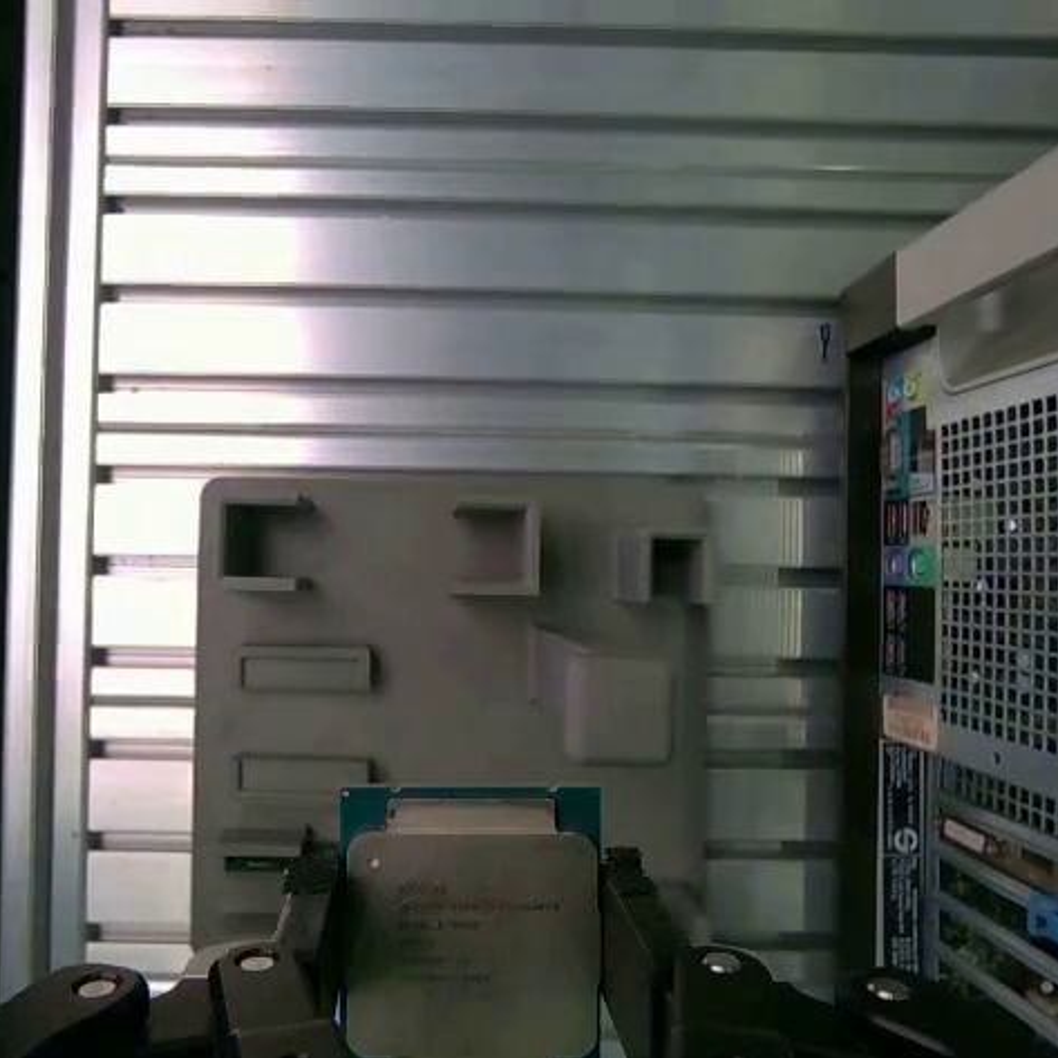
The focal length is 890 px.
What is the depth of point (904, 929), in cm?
36.8
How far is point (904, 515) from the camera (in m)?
0.35
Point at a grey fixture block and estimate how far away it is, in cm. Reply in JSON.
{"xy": [611, 698], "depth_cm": 24.0}
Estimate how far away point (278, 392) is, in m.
0.39
